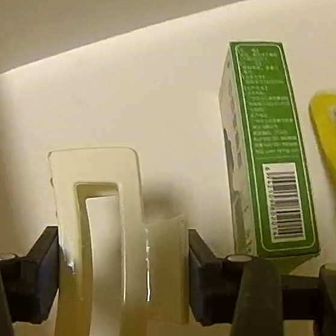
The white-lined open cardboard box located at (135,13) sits 274 mm from the camera.
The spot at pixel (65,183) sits 140 mm from the camera.
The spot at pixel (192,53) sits 287 mm from the camera.
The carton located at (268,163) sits 200 mm from the camera.
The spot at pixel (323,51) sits 292 mm from the camera.
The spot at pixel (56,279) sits 128 mm from the camera.
